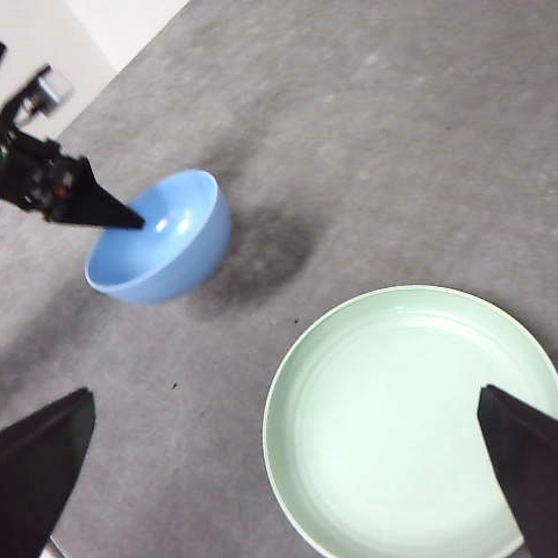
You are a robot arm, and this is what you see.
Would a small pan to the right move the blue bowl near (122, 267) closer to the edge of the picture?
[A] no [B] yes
B
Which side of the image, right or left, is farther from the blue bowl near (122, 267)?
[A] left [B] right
B
